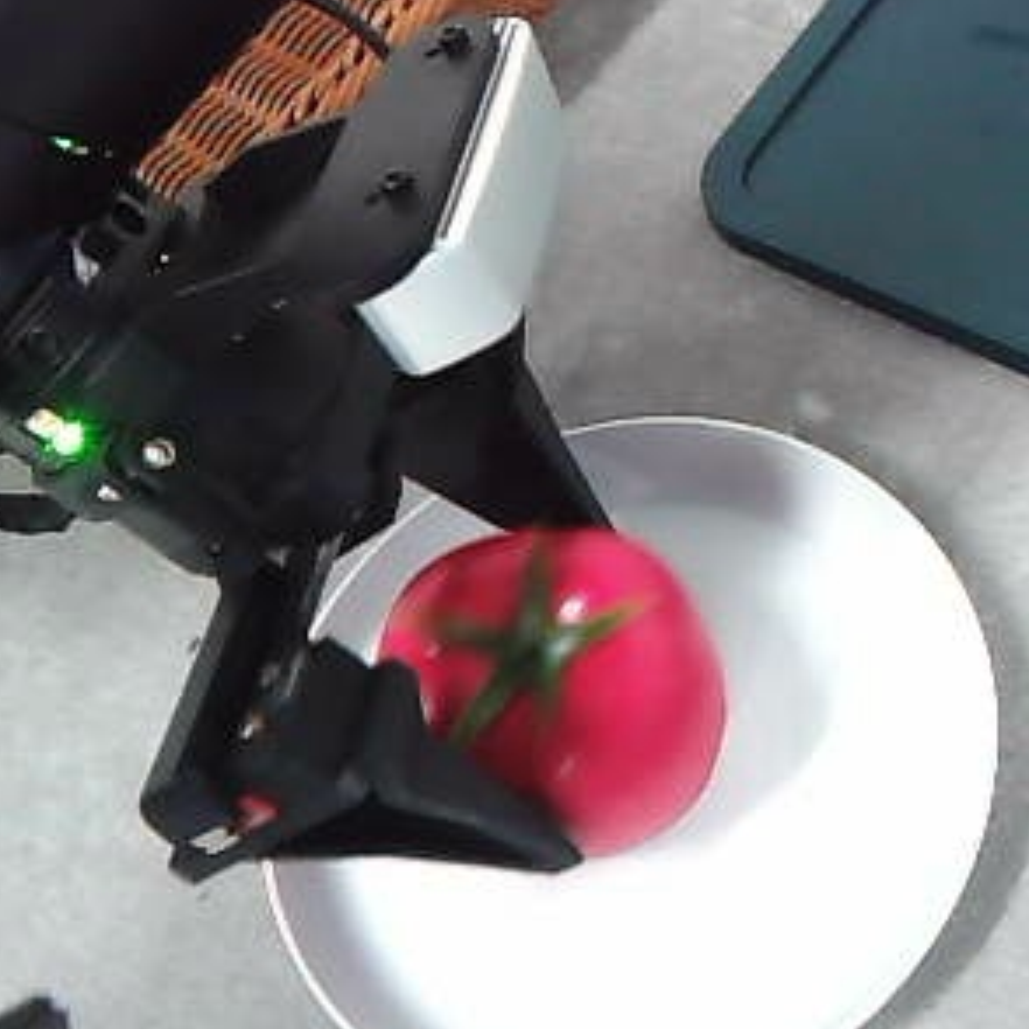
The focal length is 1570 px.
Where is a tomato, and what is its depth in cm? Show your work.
Location: (572, 687)
Edges: (448, 553), (706, 785)
Size in pixels = sqrt((706 - 448)^2 + (785 - 553)^2) = 347 px
Real size: about 7.9 cm
Distance = focal length * real size / size in pixels = 1570 * 7.9 / 347 = 35.7 cm
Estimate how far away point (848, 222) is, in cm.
44.7
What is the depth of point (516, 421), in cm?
34.1
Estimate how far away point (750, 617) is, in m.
0.404
